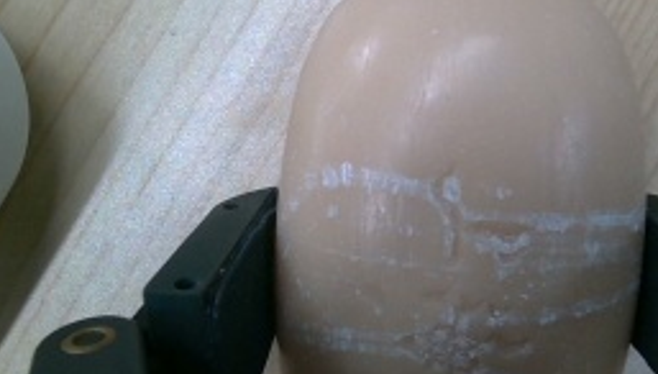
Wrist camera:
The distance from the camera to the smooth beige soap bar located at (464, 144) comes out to 0.07 metres.
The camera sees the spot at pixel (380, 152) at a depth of 0.07 metres.
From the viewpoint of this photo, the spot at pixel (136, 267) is 0.11 metres away.
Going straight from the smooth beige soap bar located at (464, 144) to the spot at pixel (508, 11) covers 0.02 metres.
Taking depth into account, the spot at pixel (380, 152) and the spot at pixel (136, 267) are 0.06 metres apart.
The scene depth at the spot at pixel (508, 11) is 0.07 metres.
